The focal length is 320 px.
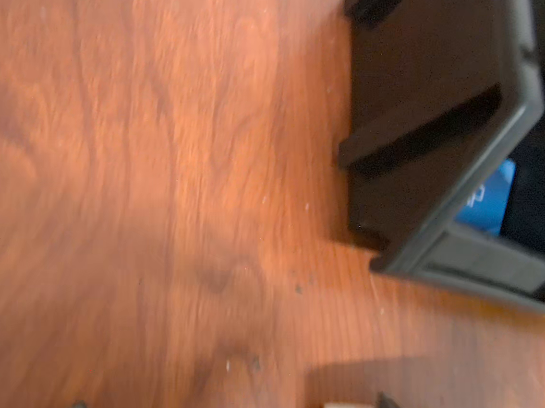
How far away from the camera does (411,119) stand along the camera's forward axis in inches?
5.41

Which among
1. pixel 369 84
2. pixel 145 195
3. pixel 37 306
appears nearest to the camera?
pixel 37 306

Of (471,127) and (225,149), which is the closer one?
(471,127)

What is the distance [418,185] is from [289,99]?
75mm

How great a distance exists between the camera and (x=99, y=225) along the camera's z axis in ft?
0.35

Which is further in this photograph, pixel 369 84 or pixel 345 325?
pixel 369 84

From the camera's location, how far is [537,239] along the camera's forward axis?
0.631ft

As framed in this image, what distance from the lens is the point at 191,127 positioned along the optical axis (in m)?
0.14

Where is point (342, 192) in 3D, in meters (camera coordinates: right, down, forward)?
(0.035, -0.005, 0.174)

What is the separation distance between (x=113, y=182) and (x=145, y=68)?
0.05 meters

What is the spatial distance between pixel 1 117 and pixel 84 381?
8.7cm

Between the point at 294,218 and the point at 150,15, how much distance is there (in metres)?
0.11

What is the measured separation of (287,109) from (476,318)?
164mm

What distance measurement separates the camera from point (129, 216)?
114mm

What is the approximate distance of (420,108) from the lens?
0.14 m

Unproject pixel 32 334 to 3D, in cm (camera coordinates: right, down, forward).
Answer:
(-7.5, 3.8, 8.9)

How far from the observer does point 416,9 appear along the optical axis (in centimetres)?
16.4

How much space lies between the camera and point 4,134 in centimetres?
10.0

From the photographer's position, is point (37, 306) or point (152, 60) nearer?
point (37, 306)

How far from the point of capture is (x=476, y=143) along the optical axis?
11.3cm

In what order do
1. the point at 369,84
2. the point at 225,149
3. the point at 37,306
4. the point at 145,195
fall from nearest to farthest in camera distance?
1. the point at 37,306
2. the point at 145,195
3. the point at 225,149
4. the point at 369,84

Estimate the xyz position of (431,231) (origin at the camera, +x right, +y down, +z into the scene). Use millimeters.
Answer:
(56, 10, 123)

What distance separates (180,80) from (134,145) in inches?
1.46
